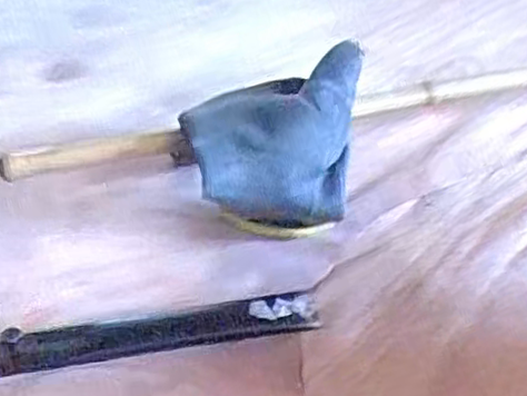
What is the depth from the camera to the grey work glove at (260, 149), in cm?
41.0
